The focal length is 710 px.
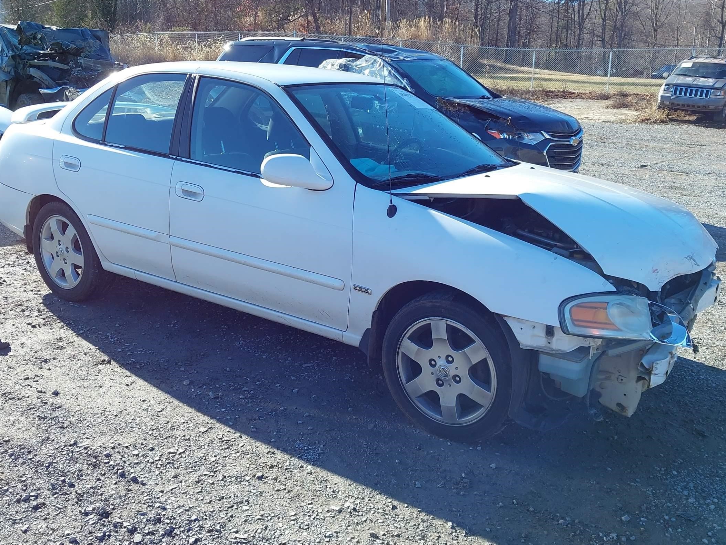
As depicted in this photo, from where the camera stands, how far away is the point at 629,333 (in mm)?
3096

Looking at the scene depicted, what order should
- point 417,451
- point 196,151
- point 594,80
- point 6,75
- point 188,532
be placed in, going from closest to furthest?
point 188,532 < point 417,451 < point 196,151 < point 6,75 < point 594,80

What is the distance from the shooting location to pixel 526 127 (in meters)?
7.99

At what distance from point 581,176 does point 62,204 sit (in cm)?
347

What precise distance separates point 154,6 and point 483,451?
4591 centimetres

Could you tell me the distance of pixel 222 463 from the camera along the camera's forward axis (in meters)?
3.31

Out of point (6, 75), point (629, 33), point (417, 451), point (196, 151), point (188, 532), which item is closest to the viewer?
point (188, 532)

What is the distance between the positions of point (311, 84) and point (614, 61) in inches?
1108

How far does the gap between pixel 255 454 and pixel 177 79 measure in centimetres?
246

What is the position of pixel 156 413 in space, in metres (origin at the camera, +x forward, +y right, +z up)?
(3.73, -1.07, -0.73)

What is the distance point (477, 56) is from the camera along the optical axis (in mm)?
27481

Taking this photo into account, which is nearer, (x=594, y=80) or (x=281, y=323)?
(x=281, y=323)

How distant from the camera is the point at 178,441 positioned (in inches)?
137

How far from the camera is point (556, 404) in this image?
3377 mm

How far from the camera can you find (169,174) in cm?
431

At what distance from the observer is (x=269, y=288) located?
402 centimetres

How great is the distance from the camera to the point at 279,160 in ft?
12.0

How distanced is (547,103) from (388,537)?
21.6 metres

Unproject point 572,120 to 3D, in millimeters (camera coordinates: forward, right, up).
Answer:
(8452, 2488, 1811)

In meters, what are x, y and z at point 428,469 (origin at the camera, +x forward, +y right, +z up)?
(3.30, 0.30, -0.90)

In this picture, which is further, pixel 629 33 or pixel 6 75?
pixel 629 33

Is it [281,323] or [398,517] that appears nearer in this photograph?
[398,517]

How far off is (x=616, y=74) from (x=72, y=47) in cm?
2255
